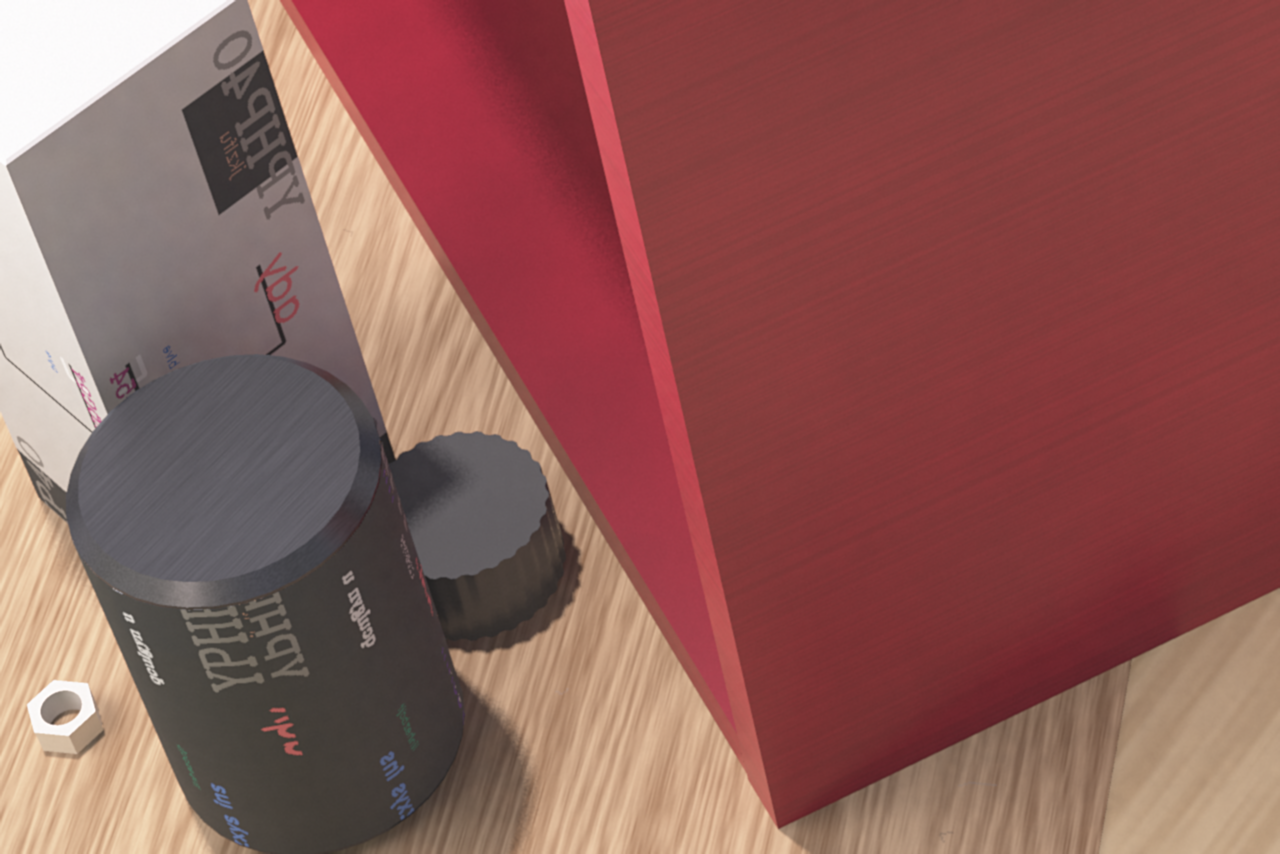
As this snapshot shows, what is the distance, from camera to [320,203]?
108.1 cm

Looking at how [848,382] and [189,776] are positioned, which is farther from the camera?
[189,776]

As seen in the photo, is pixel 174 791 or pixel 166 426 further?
pixel 174 791

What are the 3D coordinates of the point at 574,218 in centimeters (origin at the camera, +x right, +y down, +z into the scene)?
(-1.8, -5.6, 103.9)

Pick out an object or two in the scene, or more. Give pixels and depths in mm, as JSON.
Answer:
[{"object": "nut", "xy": [59, 703], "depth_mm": 978}, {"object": "cap", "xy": [480, 530], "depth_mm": 963}]

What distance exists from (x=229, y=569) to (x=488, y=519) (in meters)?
0.12

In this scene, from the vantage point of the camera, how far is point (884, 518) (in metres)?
0.86

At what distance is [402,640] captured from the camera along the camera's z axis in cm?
90.2

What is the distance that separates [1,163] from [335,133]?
0.832 feet

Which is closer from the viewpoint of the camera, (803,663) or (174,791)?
(803,663)

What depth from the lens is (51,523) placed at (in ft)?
3.35

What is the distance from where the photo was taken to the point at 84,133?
86.2cm

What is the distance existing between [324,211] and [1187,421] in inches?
11.68

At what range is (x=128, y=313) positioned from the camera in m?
0.90

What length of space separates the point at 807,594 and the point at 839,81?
0.500 feet

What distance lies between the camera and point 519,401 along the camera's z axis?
102.3cm

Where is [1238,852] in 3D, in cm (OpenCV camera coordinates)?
(14.0, 10.0, 90.1)

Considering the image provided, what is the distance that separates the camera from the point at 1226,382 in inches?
34.60
